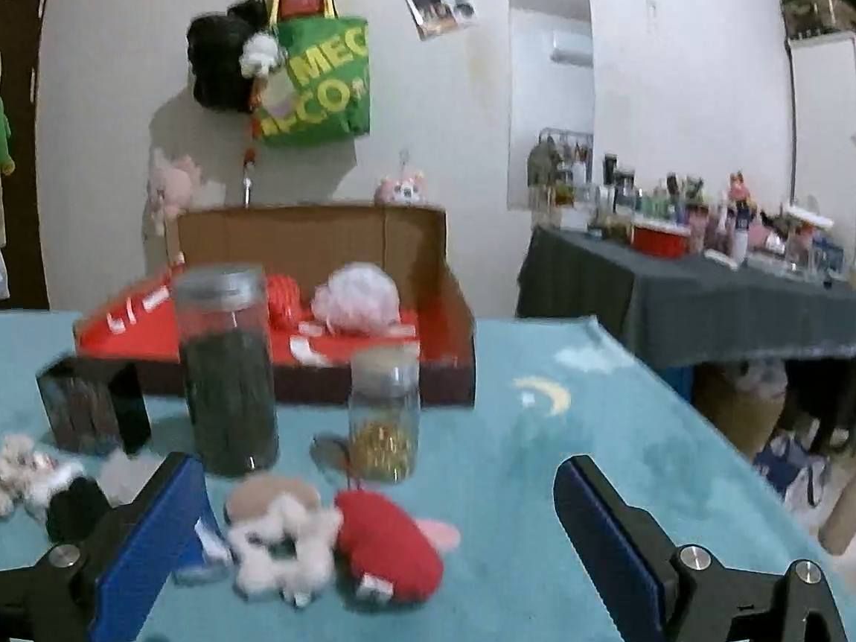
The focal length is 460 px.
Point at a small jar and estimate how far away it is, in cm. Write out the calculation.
Pixel: (383, 414)
Endpoints: (349, 412), (420, 414)
Apparent size = √((420 - 349)² + (414 - 412)²) = 71 px
Physical size ≈ 4.2 cm
Depth = focal length × physical size / apparent size = 460 × 4.2 / 71 = 27.2 cm
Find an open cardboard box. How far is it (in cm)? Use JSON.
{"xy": [307, 244], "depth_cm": 57.6}
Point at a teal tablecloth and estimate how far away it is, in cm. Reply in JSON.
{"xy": [528, 601], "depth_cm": 18.0}
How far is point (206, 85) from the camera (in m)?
1.133
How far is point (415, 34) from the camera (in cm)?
120.7
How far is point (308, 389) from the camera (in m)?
0.357
